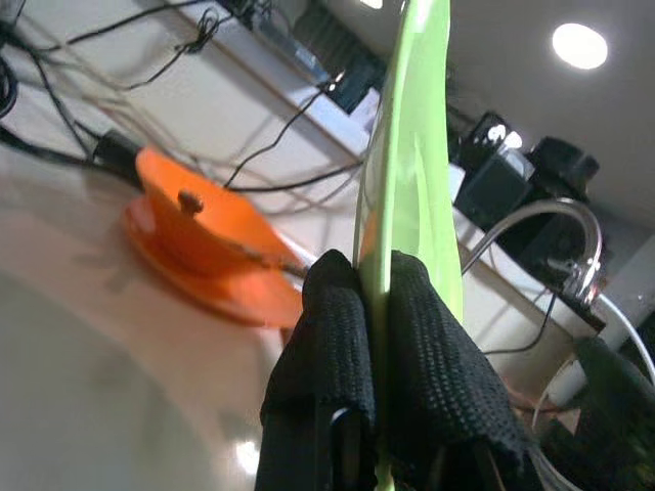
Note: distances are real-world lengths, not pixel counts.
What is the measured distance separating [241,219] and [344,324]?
448 mm

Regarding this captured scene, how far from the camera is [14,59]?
47.4 centimetres

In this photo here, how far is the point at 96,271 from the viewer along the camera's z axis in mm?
293

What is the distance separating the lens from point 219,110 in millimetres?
562

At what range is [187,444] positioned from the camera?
0.707 ft

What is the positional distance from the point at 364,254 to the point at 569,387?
31.78 inches

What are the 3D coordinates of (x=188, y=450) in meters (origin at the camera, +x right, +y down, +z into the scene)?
(-0.074, 0.107, 0.213)

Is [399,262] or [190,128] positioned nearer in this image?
[399,262]

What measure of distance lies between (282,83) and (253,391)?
0.41 m

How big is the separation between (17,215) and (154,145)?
0.924 feet

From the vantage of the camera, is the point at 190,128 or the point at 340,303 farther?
the point at 190,128

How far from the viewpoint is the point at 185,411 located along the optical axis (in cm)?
23.4

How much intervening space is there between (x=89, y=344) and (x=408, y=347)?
224 mm

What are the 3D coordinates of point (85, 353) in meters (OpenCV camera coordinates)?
(-0.132, 0.059, 0.221)

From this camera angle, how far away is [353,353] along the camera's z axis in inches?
2.37

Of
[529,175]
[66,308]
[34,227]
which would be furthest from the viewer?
[529,175]

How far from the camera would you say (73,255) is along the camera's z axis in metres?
0.29

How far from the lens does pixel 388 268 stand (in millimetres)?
74

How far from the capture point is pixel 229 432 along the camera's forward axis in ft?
0.80

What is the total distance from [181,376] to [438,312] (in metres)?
0.23

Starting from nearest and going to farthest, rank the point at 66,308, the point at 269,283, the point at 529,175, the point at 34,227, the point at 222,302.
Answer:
the point at 66,308
the point at 34,227
the point at 222,302
the point at 269,283
the point at 529,175

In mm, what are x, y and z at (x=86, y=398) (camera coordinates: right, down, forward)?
(-118, 74, 198)
